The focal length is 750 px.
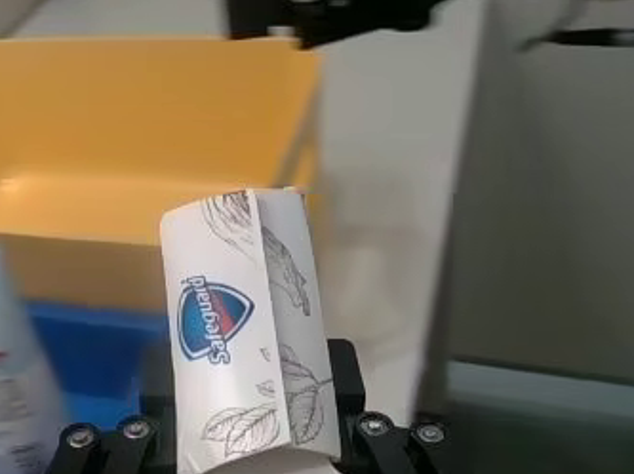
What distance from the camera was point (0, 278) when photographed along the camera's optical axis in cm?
26.9

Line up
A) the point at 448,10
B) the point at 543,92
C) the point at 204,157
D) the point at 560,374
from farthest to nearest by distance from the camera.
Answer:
the point at 560,374
the point at 543,92
the point at 448,10
the point at 204,157

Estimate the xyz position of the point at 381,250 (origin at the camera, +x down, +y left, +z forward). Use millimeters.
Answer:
(10, -43, 526)

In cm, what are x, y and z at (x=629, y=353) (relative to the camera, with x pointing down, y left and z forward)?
(19.2, -50.7, 128.4)

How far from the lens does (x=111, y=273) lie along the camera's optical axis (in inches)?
14.53

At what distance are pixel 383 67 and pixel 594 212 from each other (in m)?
0.504

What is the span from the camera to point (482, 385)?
1.470 meters

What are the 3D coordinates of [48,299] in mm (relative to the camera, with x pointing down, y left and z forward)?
(34, 147, 394)

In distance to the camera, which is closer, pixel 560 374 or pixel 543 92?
pixel 543 92

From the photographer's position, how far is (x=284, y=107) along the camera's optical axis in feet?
1.662

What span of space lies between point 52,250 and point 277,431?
0.837 feet

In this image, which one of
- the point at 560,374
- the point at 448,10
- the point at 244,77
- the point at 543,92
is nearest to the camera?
the point at 244,77

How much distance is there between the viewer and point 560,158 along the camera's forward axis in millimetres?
1045

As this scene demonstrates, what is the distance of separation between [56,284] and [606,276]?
977 mm

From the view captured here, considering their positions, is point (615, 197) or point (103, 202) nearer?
point (103, 202)

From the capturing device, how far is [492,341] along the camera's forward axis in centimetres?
131.9

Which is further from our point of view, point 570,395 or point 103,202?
point 570,395

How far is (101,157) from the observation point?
0.553 m

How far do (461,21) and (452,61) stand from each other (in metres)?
0.086

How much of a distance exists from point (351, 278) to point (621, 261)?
2.527 feet

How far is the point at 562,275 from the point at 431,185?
0.678 meters

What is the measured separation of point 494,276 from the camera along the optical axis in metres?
1.214

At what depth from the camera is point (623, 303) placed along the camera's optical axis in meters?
1.209
